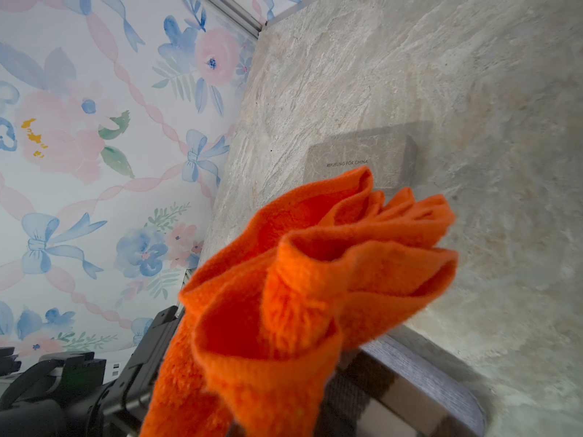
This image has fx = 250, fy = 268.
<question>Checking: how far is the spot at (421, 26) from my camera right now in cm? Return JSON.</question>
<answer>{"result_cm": 33.1}</answer>
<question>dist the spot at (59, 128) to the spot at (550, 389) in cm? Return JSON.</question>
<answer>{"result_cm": 84.3}</answer>
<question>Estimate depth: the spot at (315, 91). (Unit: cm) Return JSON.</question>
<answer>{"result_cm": 47.0}</answer>
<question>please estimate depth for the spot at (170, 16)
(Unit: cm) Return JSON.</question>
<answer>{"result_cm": 60.4}</answer>
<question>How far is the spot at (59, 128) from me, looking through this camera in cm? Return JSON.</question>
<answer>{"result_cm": 52.0}</answer>
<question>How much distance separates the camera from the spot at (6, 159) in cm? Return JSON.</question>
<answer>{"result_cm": 48.0}</answer>
